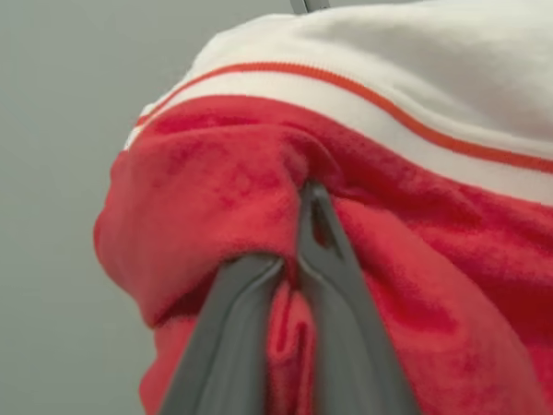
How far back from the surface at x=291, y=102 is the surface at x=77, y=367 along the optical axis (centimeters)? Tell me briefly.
Around 47 centimeters, I think.

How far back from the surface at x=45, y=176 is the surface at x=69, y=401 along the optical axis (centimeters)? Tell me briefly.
Around 7 centimeters, I think.

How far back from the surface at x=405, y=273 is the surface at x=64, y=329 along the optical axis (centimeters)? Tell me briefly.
Around 45 centimeters, I think.

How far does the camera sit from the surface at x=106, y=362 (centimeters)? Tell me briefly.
It's 59 centimeters away.

